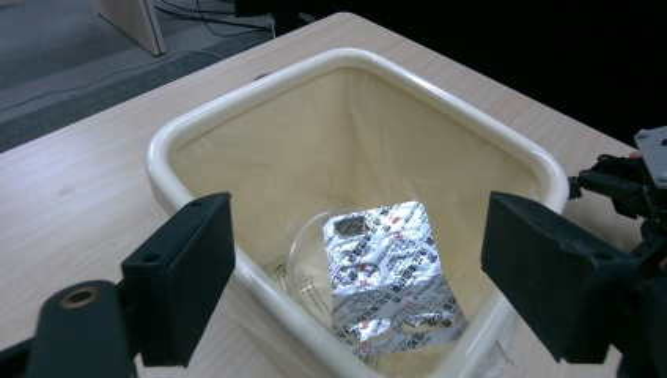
Express the location of the silver blister pack relative to the camera as a 3D vector in cm, with the axes being x right, y down, z forward.
[2.9, 4.3, 17.4]
